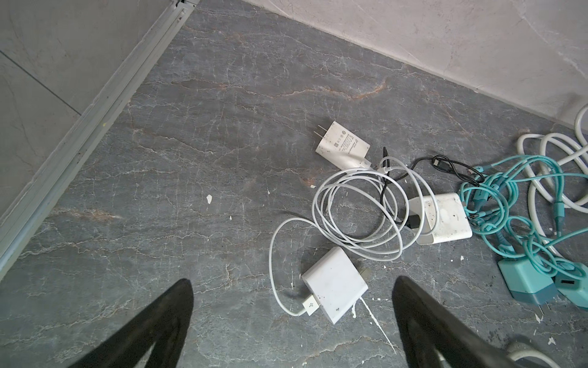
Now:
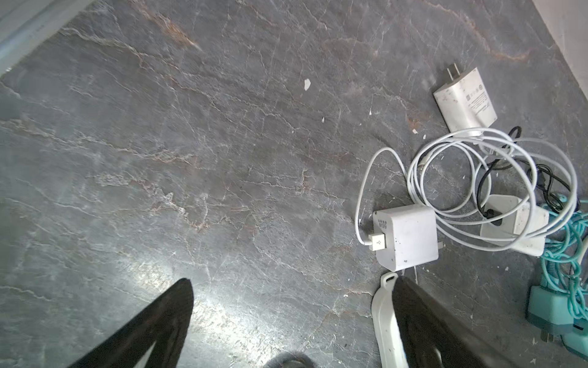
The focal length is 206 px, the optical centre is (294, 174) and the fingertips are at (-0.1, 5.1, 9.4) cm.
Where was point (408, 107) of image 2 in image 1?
[299, 172]
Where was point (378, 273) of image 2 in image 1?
[329, 325]
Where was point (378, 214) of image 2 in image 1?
[302, 276]
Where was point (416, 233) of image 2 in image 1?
[335, 278]
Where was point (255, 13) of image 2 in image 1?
[156, 172]
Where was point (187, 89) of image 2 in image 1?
[116, 250]
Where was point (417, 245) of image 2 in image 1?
[342, 289]
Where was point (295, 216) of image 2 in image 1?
[230, 309]
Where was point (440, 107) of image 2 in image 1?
[325, 158]
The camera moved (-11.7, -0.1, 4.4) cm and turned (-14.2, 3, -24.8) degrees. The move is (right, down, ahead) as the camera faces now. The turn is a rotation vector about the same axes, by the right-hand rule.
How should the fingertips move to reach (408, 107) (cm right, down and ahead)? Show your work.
Match in image 1: (299, 172)
Lens distortion: small
With the camera's turn undone = (299, 172) rotated by (14.2, -3, 24.8) degrees = (300, 121)
Parallax in x = 300 - 408 = -108 px
Pixels from centre = 300 - 294 = 6 px
Depth = (focal length * move right - pixels from centre * move ahead) / parallax = (206 * (-11.7) - 6 * 4.4) / (-108) = (-2410.2 - 26.4) / (-108) = -2436.6 / (-108) = 22.6 cm
Right of the camera ≈ 12.5 cm
Down from the camera ≈ -6.8 cm
From the fingertips = (right, down, depth) - fingertips = (12.5, -6.8, 22.6) - (-0.1, 5.1, 9.4) = (12.6, -11.9, 13.2) cm
Between the fingers? no
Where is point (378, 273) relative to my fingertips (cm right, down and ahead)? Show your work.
Match in image 1: (329, 325)
Lens distortion: small
With the camera's turn undone = (329, 325) rotated by (14.2, -3, 24.8) degrees = (267, 257)
Parallax in x = 267 - 378 = -111 px
Pixels from centre = 267 - 294 = -27 px
Depth = (focal length * move right - pixels from centre * move ahead) / parallax = (206 * (-11.7) - (-27) * 4.4) / (-111) = (-2410.2 - (-118.8)) / (-111) = -2291.4 / (-111) = 20.6 cm
Right of the camera ≈ 8.4 cm
Down from the camera ≈ 9.3 cm
From the fingertips = (right, down, depth) - fingertips = (8.4, 9.3, 20.6) - (-0.1, 5.1, 9.4) = (8.5, 4.2, 11.2) cm
Between the fingers? no
